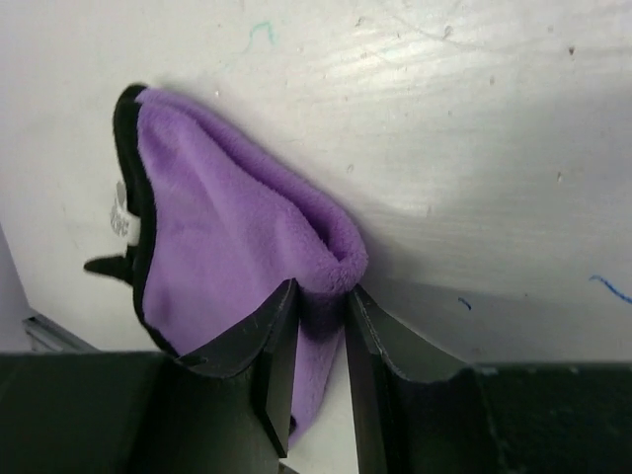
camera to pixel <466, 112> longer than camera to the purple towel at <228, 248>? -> no
